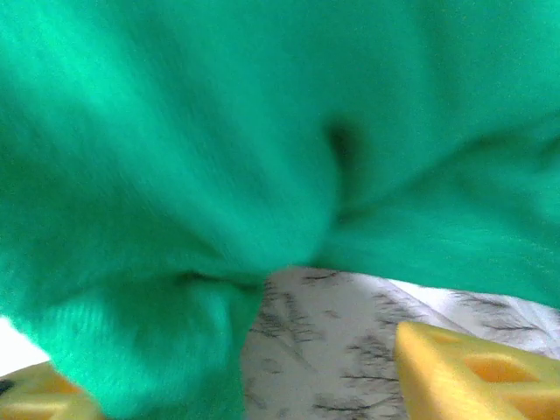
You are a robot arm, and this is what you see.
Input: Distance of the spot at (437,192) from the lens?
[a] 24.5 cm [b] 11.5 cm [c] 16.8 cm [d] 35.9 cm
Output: b
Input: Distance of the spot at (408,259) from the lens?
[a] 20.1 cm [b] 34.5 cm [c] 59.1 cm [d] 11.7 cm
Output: d
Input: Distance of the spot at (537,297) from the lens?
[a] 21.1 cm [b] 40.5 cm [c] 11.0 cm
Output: c
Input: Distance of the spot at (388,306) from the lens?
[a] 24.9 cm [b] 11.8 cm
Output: b
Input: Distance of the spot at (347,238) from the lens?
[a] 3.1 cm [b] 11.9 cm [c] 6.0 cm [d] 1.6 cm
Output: b
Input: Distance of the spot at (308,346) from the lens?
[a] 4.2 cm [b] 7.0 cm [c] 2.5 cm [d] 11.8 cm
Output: d
